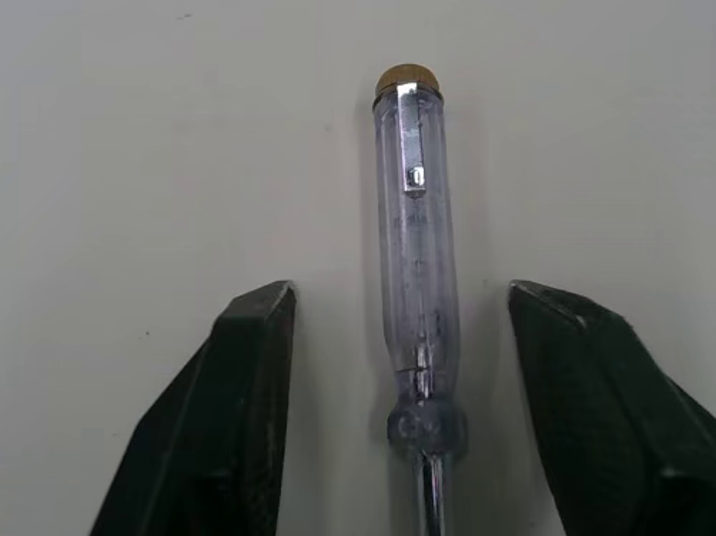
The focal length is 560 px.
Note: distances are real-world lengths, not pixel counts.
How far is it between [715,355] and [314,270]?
7.5cm

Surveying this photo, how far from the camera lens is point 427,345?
9.0 cm

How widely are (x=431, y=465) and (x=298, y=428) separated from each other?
1.01 inches

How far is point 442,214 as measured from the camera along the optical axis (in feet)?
0.318

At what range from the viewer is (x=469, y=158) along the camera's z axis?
114 millimetres

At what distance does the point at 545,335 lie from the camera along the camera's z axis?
0.082 m

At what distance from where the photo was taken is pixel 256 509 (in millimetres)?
68

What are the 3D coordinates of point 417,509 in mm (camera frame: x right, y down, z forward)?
(10, 39, 91)

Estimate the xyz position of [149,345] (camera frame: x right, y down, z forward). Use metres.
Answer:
(-0.038, 0.014, 0.104)

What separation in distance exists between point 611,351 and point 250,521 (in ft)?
0.157

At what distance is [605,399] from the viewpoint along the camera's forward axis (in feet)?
0.216

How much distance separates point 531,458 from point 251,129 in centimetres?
8.3

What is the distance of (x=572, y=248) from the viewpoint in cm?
11.0

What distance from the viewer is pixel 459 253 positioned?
11.0cm

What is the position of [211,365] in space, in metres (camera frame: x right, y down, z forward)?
(-0.018, 0.012, 0.069)

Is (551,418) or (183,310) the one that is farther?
(183,310)

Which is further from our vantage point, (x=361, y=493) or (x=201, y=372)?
(x=361, y=493)

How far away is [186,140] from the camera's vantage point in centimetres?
11.6

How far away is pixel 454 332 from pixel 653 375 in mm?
33

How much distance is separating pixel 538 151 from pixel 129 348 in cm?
8.9
